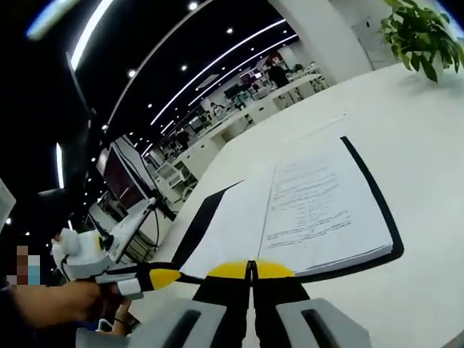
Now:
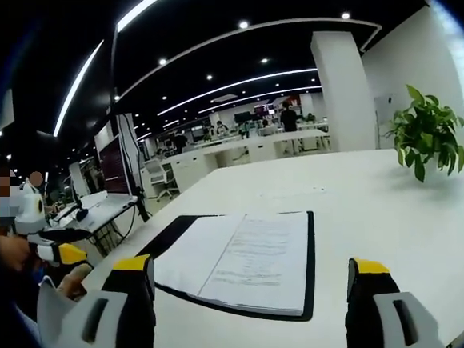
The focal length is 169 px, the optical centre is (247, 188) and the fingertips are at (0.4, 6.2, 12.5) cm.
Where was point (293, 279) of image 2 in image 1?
[364, 210]
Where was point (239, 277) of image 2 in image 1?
[297, 233]
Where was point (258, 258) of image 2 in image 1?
[309, 202]
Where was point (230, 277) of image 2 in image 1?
[285, 237]
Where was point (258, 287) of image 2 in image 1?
[325, 236]
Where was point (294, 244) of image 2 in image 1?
[344, 172]
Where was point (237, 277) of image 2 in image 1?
[294, 234]
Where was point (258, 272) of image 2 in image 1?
[316, 219]
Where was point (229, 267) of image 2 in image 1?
[279, 226]
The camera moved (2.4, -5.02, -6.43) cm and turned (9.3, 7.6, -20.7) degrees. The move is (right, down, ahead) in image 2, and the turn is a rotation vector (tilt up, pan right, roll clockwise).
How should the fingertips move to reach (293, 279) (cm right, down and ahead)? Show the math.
Same point in image 1: (364, 210)
Lens distortion: too large to triangulate
Depth ≈ 25.1 cm
Right of the camera ≈ 7.9 cm
Down from the camera ≈ 15.6 cm
From the fingertips = (right, down, depth) − fingertips = (7.9, 15.6, 25.1) − (0.4, 6.2, 12.5) = (7.5, 9.4, 12.6) cm
Between the fingers? no
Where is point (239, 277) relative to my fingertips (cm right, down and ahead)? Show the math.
Same point in image 1: (297, 233)
Lens distortion: too large to triangulate
Depth ≈ 28.5 cm
Right of the camera ≈ -1.5 cm
Down from the camera ≈ 16.6 cm
From the fingertips = (right, down, depth) − fingertips = (-1.5, 16.6, 28.5) − (0.4, 6.2, 12.5) = (-1.9, 10.4, 16.0) cm
Between the fingers? no
